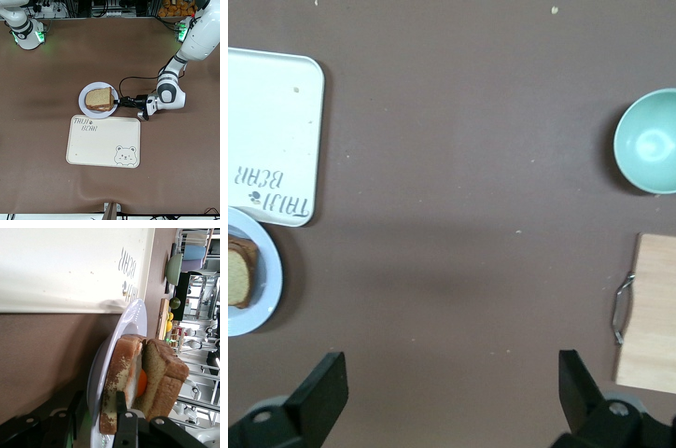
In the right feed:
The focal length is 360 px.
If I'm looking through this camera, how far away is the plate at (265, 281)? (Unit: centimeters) approximately 60.6 cm
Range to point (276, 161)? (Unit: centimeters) approximately 60.2 cm
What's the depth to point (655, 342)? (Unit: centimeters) approximately 51.4 cm
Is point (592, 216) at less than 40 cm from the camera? no
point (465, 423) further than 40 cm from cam yes
